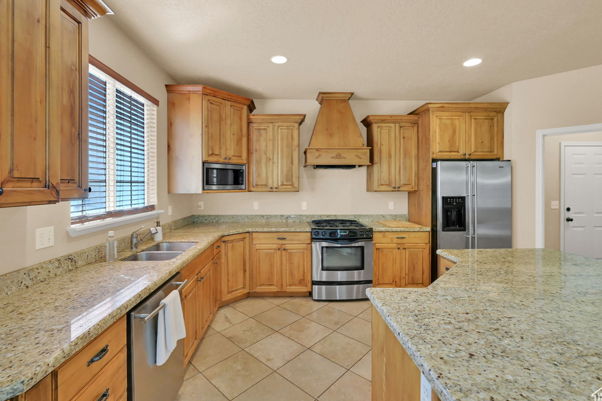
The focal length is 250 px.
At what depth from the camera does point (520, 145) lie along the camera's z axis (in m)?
3.31

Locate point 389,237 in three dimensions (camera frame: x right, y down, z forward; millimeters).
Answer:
(1137, 468, 3348)

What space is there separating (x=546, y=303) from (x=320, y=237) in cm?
224

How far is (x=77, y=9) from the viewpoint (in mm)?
1189

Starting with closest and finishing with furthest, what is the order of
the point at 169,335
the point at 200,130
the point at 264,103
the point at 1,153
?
the point at 1,153 < the point at 169,335 < the point at 200,130 < the point at 264,103

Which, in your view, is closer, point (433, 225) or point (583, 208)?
point (433, 225)

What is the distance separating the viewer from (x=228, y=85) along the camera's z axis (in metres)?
3.16

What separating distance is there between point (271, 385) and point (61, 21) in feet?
8.14

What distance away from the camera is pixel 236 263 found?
310cm

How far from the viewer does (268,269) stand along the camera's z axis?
3.25m

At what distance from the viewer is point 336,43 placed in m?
2.26

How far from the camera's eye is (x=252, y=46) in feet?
7.46

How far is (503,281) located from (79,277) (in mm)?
2297

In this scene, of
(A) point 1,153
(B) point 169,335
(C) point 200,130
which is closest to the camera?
(A) point 1,153

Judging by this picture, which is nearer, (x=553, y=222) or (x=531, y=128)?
(x=531, y=128)

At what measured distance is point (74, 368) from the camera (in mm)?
859

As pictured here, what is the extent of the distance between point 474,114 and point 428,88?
67 centimetres

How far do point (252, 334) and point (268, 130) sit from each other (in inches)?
97.0

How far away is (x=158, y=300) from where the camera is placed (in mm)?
1404

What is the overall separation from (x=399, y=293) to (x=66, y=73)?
1.87 metres

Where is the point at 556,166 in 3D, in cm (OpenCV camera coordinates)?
(377, -51, 391)

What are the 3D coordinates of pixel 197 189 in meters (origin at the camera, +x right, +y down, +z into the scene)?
(-1.22, -0.14, 2.88)

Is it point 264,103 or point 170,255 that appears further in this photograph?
point 264,103
